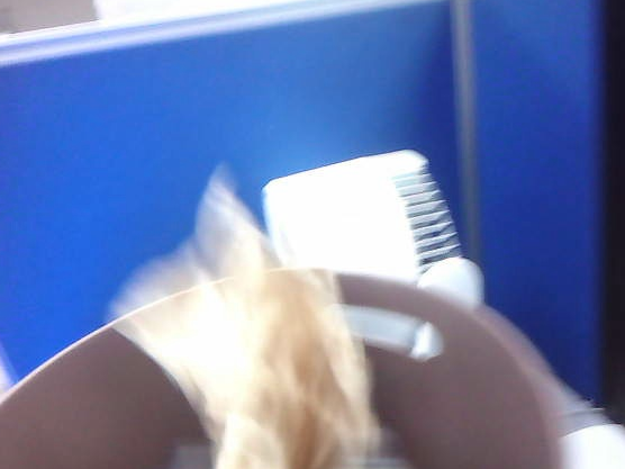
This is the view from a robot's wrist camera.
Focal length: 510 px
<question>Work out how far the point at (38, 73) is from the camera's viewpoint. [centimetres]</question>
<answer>49.9 centimetres</answer>
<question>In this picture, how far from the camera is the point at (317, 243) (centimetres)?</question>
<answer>41.9 centimetres</answer>
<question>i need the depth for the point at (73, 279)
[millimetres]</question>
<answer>572 millimetres</answer>
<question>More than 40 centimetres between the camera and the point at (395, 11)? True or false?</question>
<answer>True</answer>
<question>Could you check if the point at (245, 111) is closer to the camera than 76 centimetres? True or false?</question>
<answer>True</answer>
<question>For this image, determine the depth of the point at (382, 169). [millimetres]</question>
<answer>466 millimetres</answer>
